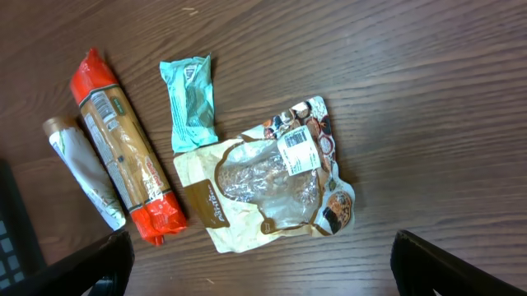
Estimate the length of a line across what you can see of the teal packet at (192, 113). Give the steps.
Real size ≈ 11.3 cm
Edges: (184, 59), (197, 146)
Size in the image = √((197 - 184)² + (146 - 59)²) = 88 px
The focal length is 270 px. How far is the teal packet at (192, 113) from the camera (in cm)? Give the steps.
Distance from the camera = focal length × real size / size in the image = 270 × 11.3 / 88 = 34.7 cm
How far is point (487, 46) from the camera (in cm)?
24.7
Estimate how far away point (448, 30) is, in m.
0.256
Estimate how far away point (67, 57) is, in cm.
45.6
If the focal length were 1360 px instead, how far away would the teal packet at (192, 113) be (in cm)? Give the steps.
Distance from the camera = focal length × real size / size in the image = 1360 × 11.3 / 88 = 174.6 cm
